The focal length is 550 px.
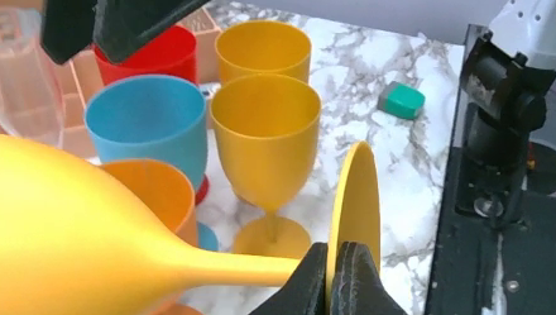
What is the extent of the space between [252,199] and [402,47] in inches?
17.95

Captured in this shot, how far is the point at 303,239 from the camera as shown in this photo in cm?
53.2

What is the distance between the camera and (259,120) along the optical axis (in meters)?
0.469

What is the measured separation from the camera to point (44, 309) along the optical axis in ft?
0.508

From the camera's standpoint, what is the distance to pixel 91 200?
0.538 ft

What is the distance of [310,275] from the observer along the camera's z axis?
114 millimetres

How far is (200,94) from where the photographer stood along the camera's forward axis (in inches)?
16.96

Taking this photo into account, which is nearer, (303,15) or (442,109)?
(442,109)

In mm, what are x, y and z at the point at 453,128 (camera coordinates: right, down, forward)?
(220, -37, 664)

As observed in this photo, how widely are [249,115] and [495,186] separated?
288mm

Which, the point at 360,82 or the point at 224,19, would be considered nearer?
the point at 360,82

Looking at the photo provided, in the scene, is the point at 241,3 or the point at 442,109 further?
the point at 241,3

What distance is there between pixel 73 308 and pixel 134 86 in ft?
1.016

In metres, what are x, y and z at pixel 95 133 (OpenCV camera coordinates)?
(-0.127, -0.016, 0.412)

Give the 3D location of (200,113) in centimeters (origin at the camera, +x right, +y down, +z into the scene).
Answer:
(-5.7, -3.3, 43.5)

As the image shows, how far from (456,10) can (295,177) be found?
1.770ft

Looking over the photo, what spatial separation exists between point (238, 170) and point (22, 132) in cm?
17.0

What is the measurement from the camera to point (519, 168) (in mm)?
579

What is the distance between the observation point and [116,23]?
0.219m

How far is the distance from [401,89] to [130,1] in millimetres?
515

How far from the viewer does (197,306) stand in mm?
483

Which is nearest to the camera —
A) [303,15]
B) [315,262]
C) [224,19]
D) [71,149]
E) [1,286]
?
[315,262]

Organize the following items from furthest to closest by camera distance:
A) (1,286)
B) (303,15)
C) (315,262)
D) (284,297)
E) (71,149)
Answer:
(303,15) → (71,149) → (1,286) → (315,262) → (284,297)
